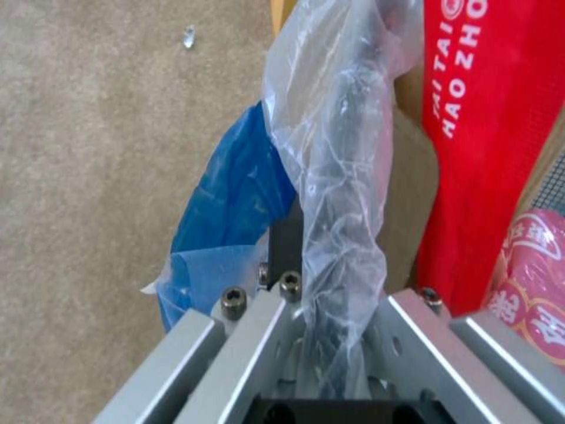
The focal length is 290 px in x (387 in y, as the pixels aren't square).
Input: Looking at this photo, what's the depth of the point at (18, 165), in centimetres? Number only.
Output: 41.6
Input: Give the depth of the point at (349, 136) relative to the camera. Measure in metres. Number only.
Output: 0.100
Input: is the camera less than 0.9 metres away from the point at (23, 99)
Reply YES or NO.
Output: YES
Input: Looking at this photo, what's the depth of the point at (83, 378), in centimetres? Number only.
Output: 34.8
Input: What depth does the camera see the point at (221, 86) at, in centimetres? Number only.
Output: 51.5
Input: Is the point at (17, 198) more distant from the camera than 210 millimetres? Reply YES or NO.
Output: YES
